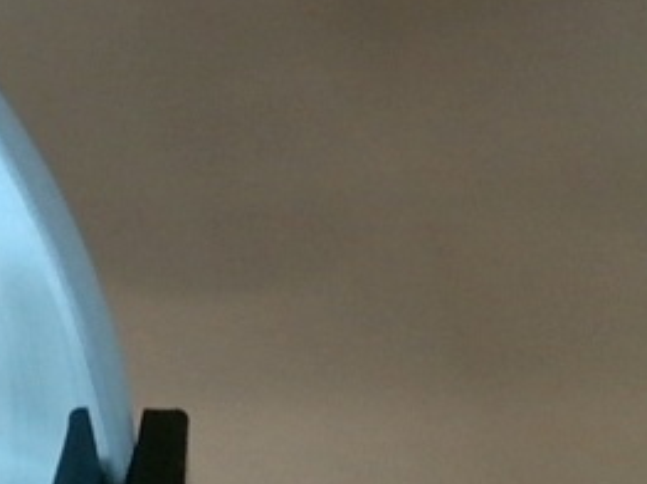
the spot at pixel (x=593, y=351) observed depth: 40.7cm
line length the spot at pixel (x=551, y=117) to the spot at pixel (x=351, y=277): 11.1cm
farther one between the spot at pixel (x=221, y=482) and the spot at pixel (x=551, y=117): the spot at pixel (x=221, y=482)
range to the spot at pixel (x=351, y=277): 42.0cm
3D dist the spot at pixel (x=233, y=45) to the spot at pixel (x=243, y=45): 0.4cm
